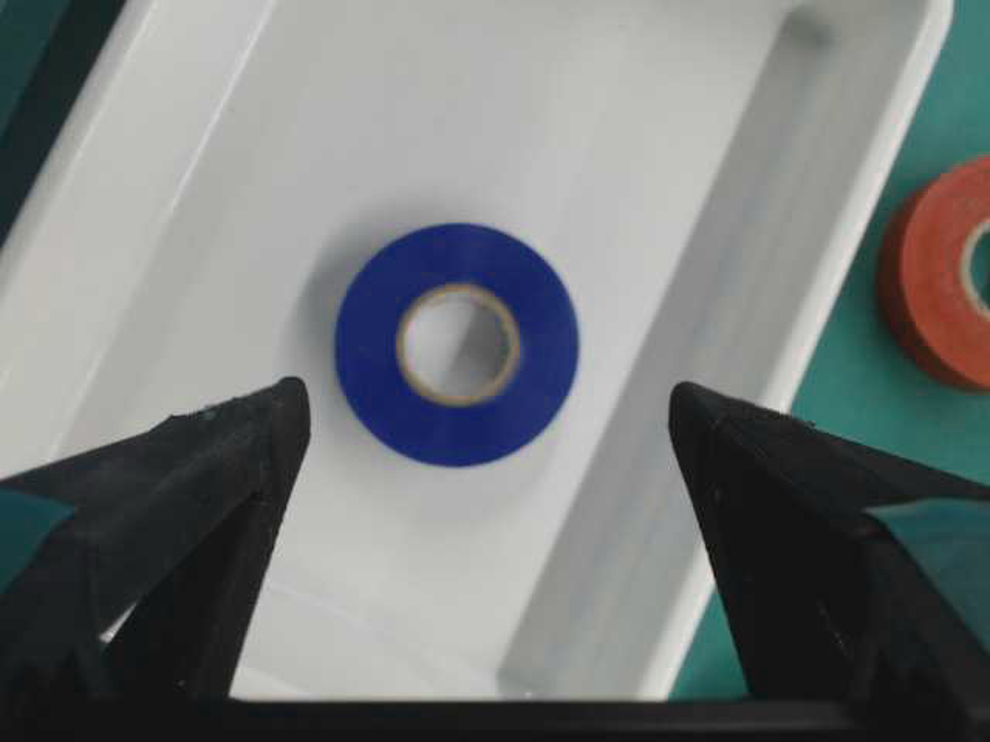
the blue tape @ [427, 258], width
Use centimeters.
Something like 7.3 centimeters.
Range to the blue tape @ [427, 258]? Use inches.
Approximately 11.8 inches.
